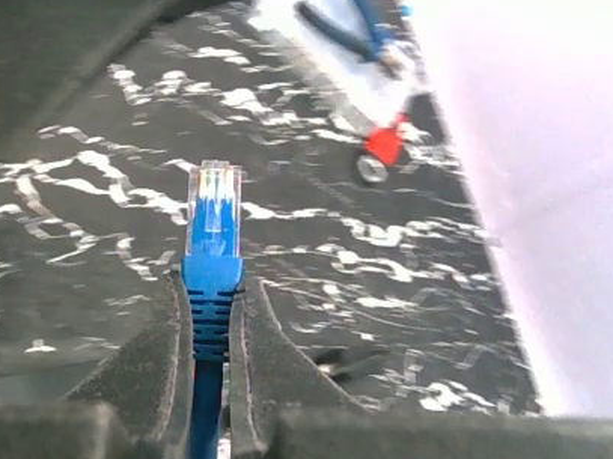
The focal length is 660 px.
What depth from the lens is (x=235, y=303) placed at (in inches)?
4.84

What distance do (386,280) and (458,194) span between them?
0.218 meters

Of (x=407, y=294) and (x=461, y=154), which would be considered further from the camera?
(x=461, y=154)

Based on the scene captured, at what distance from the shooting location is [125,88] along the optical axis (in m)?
0.554

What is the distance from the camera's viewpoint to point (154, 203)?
1.719 feet

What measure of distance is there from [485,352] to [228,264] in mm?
647

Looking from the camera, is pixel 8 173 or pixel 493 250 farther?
pixel 493 250

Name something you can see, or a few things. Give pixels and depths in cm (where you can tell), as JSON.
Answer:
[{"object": "blue cable", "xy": [202, 455]}, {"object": "blue plug", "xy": [213, 214], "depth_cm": 14.2}]

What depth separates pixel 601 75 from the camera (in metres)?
0.771

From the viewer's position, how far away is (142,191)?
1.708 ft

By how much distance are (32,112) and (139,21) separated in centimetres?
5.6

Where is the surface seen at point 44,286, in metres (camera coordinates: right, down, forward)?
(-0.181, 0.040, 0.432)

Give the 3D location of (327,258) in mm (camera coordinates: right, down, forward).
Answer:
(18, 27, 636)

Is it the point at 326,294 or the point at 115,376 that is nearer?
the point at 115,376

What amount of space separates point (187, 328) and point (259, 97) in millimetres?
583

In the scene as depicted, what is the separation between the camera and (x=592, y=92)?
2.549 feet

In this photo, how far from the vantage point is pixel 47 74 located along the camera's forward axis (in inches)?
9.60

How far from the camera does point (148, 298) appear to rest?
48.4 centimetres
